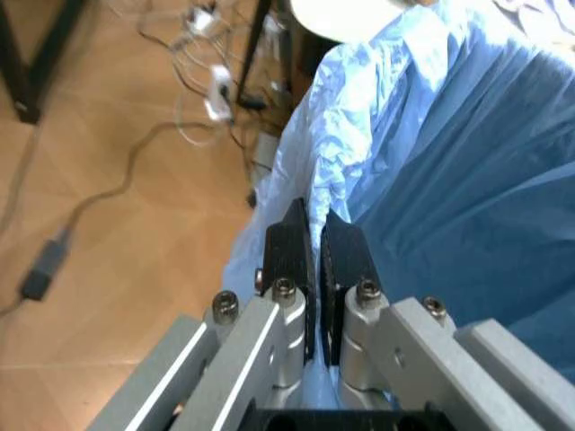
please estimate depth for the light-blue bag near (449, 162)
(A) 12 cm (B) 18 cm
B
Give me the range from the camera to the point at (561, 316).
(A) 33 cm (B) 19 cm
B
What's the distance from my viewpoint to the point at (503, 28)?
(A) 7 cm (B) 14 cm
B
